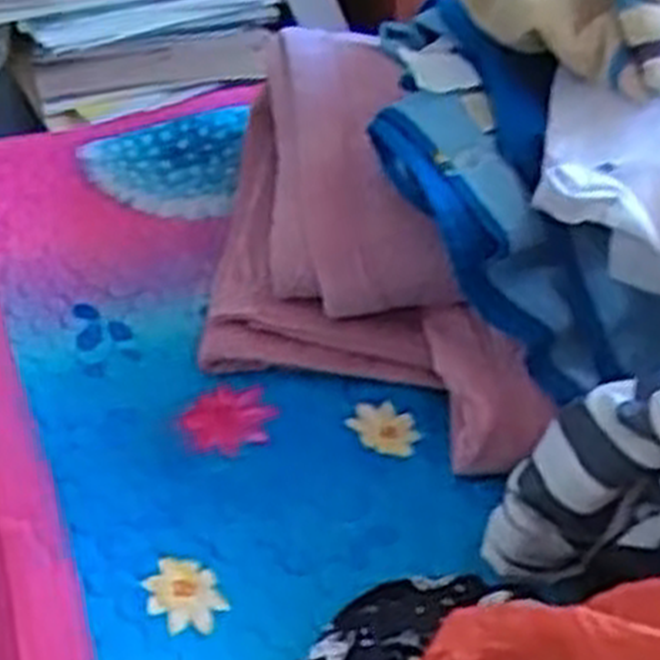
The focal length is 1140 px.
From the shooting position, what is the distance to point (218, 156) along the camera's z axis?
102.2 cm

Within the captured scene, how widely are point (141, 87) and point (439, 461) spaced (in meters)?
0.57

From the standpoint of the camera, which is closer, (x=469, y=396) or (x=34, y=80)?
(x=469, y=396)

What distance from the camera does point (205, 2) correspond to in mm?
1132

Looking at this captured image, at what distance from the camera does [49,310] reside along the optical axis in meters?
0.88

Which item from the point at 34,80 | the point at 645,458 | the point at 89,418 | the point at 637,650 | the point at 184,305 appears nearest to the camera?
the point at 637,650

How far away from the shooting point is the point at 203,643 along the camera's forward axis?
66.0 centimetres

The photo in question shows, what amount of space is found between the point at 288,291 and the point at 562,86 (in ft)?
0.79

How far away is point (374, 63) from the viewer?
812 mm

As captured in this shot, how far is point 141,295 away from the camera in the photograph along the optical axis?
0.91 m

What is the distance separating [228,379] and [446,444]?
0.17m

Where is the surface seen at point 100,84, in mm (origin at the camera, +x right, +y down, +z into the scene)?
(-231, -247, 1156)

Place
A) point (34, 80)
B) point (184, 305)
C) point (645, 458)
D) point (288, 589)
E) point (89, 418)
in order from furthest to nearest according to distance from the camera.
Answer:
point (34, 80), point (184, 305), point (89, 418), point (288, 589), point (645, 458)

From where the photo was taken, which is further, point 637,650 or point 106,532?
point 106,532

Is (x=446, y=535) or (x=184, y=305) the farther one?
(x=184, y=305)

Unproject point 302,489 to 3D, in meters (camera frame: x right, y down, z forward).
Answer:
(-0.017, 0.100, 0.740)

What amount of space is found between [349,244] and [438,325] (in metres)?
0.08

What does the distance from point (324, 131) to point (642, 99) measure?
0.772 ft

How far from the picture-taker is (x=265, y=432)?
2.541 feet

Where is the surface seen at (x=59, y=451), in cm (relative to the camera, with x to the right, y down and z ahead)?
(-17.3, 7.7, 75.9)

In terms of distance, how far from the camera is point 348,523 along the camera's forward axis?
28.25 inches

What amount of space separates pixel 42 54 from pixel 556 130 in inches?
24.47

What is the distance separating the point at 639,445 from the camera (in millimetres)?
563
